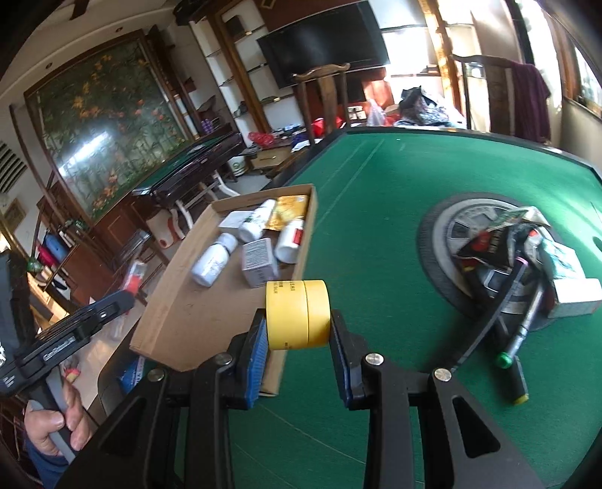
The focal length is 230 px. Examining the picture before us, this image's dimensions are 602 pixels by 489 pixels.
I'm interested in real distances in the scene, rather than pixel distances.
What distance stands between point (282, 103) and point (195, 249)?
8.702 feet

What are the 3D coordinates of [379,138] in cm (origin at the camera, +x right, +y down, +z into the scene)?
(21.3, -30.8, 53.3)

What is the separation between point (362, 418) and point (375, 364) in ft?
0.388

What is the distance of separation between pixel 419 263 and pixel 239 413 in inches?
9.65

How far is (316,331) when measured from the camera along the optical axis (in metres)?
0.112

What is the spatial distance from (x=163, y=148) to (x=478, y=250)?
11.038ft

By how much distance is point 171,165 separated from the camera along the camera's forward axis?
171.7 cm

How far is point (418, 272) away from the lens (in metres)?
0.227

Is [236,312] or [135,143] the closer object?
[236,312]

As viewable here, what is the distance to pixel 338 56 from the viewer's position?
1508mm

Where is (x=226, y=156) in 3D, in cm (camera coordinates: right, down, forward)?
(-57.1, -77.6, 165.3)

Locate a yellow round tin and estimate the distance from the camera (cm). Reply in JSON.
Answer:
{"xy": [297, 314], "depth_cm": 11.2}

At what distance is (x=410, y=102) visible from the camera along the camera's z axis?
1375 mm

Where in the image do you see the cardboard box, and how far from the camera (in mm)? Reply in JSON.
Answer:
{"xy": [177, 324], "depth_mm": 277}

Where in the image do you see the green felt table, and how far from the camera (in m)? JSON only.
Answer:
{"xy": [376, 196], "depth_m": 0.351}

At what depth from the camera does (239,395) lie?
0.215 ft

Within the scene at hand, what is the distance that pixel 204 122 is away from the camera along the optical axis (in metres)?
2.750

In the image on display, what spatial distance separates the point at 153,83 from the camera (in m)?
2.017

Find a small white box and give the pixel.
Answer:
[576,297]

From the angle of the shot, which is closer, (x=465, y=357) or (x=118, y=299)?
(x=465, y=357)

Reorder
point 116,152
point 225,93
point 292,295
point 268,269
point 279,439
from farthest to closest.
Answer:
point 225,93, point 116,152, point 268,269, point 279,439, point 292,295
